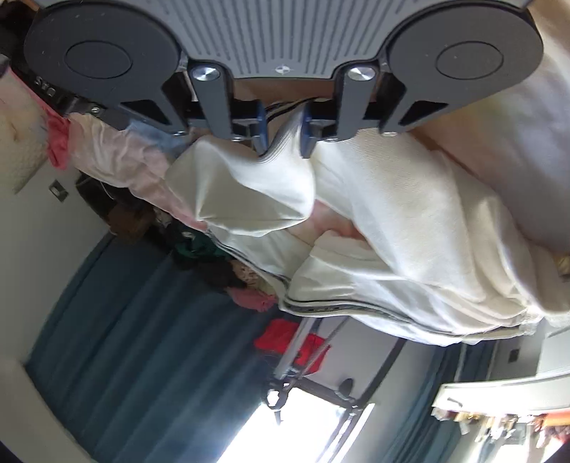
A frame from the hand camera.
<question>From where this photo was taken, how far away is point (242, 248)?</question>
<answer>Around 66 centimeters.</answer>
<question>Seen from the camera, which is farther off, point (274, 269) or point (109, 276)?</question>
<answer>Point (109, 276).</answer>
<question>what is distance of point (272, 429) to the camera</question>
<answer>Around 141 centimeters.</answer>
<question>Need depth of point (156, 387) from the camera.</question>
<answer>Around 141 centimeters.</answer>
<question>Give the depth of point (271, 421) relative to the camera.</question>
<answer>Around 144 centimeters.</answer>
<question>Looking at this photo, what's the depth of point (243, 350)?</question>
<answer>Around 159 centimeters.</answer>
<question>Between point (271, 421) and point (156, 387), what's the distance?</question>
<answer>Around 83 centimeters.</answer>
